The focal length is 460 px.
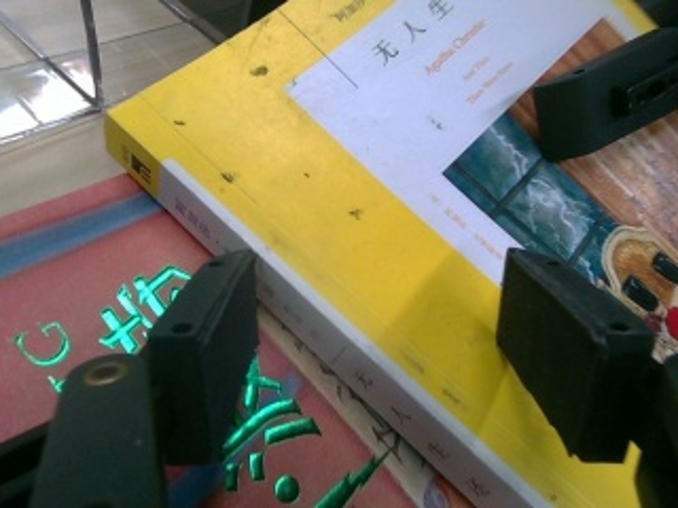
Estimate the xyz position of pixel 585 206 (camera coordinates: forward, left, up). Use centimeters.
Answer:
(14.2, -7.6, 1.5)

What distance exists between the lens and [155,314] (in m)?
0.103

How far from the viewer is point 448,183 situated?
0.128 m

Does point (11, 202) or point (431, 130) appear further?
point (11, 202)

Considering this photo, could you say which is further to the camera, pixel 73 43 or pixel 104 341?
pixel 73 43

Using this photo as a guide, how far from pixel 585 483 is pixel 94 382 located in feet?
0.280

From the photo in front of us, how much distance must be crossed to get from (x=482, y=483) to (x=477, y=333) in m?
0.029

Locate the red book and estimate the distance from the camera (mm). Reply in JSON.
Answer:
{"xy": [13, 307], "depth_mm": 93}

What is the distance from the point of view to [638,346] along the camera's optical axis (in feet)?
0.206

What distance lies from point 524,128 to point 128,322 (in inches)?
4.86

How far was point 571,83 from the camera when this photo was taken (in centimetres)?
12.2

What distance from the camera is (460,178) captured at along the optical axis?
0.129 m

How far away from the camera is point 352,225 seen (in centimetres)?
10.0

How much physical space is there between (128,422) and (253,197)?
5.4 centimetres

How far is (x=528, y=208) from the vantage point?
0.439 ft

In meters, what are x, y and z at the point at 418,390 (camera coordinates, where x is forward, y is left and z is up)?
(0.094, -0.016, -0.028)

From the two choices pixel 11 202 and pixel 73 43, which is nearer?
pixel 11 202

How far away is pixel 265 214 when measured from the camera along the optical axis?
9.6 centimetres
